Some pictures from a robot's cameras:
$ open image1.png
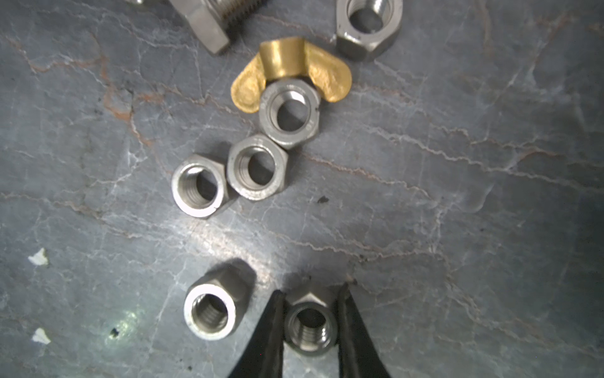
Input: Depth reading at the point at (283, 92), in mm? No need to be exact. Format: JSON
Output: {"result_mm": 84}
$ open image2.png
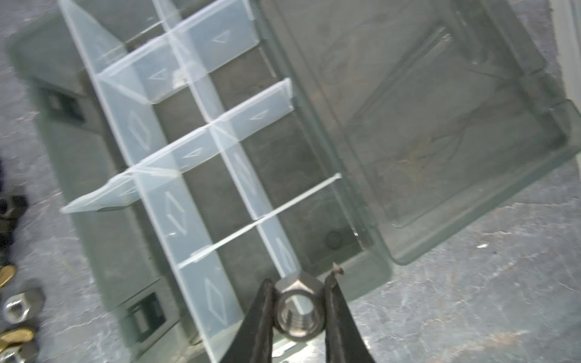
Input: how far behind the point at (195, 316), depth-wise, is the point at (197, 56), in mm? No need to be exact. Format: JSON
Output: {"result_mm": 44}
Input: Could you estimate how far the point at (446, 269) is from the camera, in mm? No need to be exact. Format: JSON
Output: {"result_mm": 183}
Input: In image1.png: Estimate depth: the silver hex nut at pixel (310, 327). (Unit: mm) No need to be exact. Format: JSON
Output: {"result_mm": 97}
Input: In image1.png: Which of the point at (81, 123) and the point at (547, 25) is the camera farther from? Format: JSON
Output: {"result": "point at (81, 123)"}
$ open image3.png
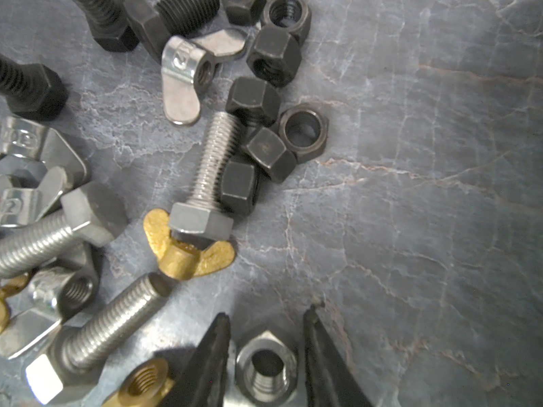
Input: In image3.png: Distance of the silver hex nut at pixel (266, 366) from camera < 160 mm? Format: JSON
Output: {"result": true}
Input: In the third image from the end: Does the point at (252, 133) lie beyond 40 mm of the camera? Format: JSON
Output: {"result": true}
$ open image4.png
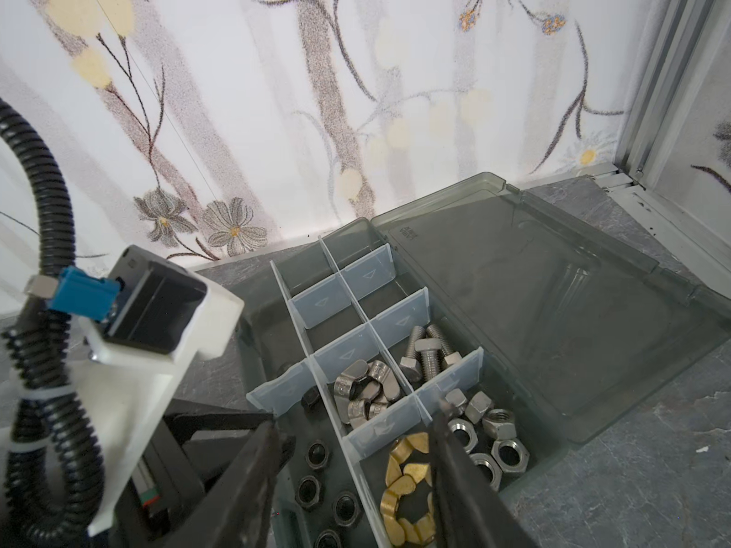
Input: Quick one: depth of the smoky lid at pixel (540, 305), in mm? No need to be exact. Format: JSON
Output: {"result_mm": 326}
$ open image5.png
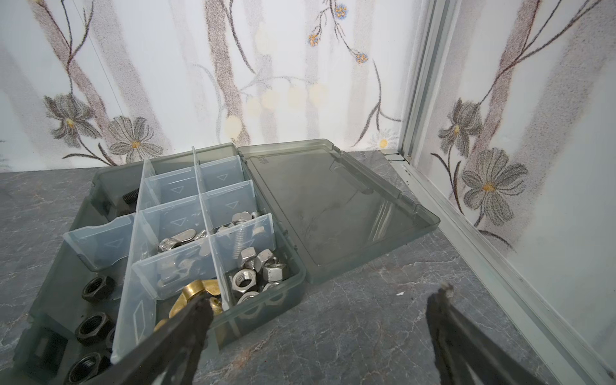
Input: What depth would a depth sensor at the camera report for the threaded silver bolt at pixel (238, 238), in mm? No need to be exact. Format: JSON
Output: {"result_mm": 224}
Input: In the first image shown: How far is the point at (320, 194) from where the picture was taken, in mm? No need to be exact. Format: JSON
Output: {"result_mm": 96}
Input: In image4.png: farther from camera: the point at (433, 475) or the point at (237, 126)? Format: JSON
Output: {"result": "point at (237, 126)"}
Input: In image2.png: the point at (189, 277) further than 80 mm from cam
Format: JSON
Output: {"result": true}
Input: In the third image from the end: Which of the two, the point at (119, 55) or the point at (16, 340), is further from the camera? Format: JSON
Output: {"result": "point at (119, 55)"}
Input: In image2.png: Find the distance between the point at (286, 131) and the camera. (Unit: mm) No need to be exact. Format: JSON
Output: {"result_mm": 195}
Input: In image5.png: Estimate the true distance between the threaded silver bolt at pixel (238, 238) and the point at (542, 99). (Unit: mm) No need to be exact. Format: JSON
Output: {"result_mm": 374}
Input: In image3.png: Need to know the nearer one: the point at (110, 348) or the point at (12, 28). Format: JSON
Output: {"result": "point at (110, 348)"}
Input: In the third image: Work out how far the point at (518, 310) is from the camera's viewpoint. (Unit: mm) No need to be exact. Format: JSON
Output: {"result_mm": 96}
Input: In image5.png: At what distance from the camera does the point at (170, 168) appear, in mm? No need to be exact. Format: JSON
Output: {"result_mm": 363}
